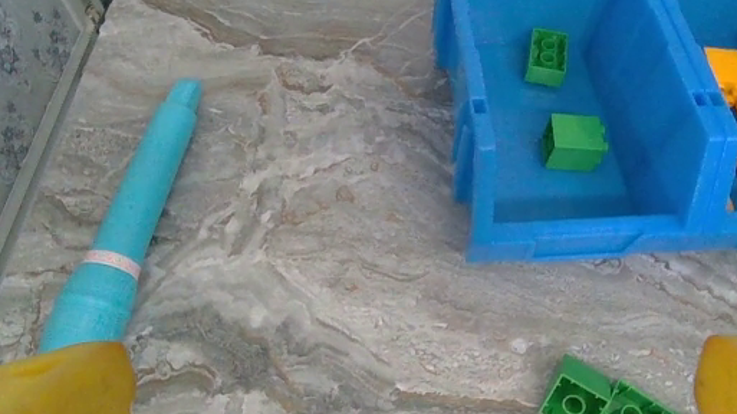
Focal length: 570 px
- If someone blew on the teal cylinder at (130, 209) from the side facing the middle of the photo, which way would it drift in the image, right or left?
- Left
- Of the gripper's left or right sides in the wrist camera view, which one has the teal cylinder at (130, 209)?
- Left
